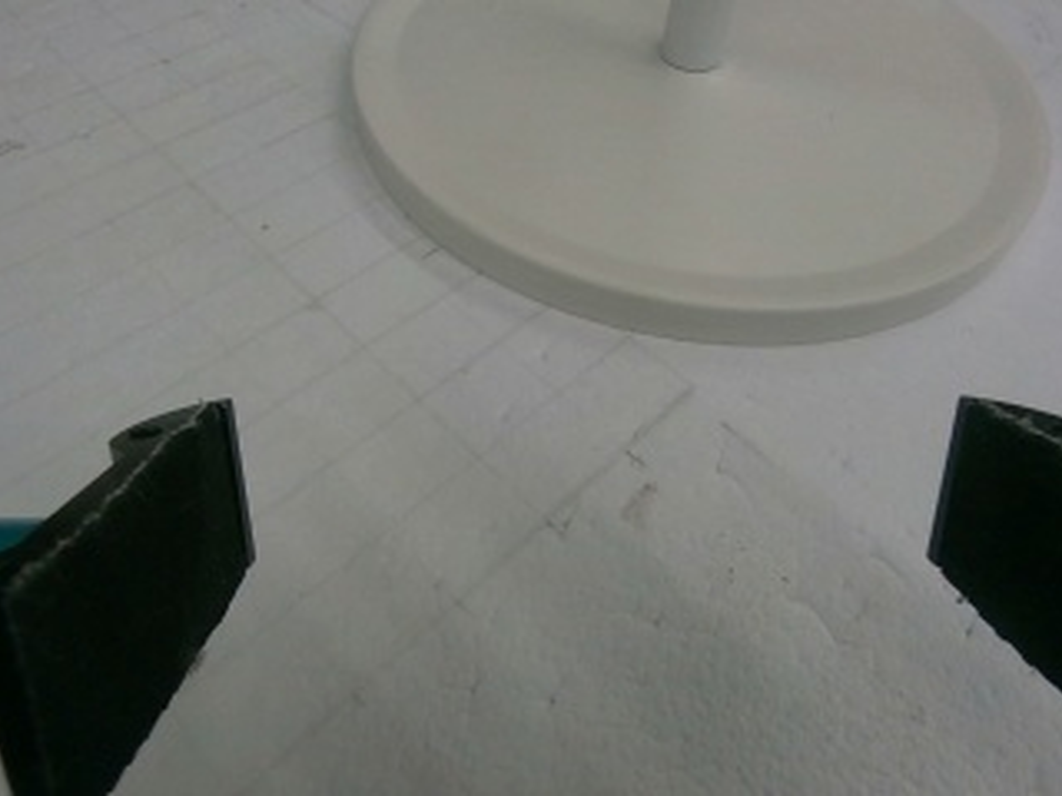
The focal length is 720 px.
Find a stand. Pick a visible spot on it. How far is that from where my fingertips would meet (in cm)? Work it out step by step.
Where the fingertips would meet: pixel (567, 439), depth: about 11.2 cm
Stand: pixel (705, 164), depth: about 19.1 cm
Ahead = object depth - fingertip depth = 19.1 - 11.2 = 7.9 cm
Right of the fingertips: about 4.3 cm
Down from the fingertips: about -6.9 cm
Distance = sqrt(ahead^2 + right^2 + down^2) = sqrt(7.9^2 + 4.3^2 + (-6.9)^2) = 11.3 cm
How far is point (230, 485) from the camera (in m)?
0.089
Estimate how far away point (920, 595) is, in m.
0.136
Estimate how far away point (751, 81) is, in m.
0.214
